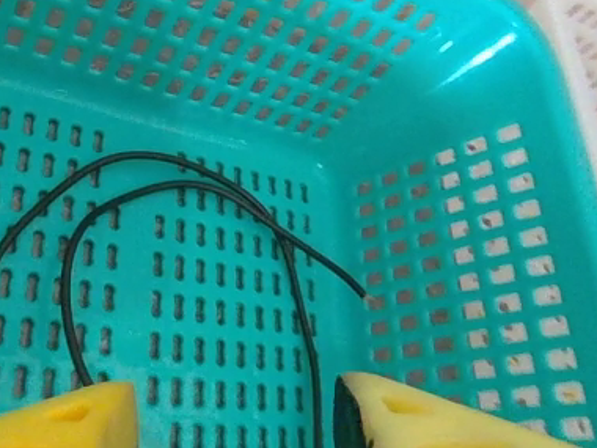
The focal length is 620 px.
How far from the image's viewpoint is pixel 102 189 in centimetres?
22.4

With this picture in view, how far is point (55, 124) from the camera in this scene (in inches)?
8.75

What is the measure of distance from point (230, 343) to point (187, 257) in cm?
3.6

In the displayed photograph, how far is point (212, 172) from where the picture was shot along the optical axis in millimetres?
253

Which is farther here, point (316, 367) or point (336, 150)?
point (336, 150)

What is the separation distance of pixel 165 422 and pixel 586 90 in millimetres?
203

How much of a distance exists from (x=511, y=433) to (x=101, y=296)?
16.5cm

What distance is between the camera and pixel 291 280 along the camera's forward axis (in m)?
0.26

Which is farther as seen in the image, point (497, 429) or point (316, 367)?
point (316, 367)

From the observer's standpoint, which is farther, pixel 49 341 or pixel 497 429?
pixel 49 341

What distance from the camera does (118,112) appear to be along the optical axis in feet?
0.78

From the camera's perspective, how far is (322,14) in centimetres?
22.5

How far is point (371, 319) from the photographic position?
0.27m

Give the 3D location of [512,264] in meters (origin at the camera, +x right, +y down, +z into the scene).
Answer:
(0.076, 0.014, 0.232)

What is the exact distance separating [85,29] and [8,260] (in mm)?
85

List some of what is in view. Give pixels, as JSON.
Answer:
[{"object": "black cable", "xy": [186, 183]}]

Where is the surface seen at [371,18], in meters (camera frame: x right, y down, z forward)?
(0.027, -0.077, 0.231)

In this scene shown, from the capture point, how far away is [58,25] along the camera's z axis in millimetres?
204
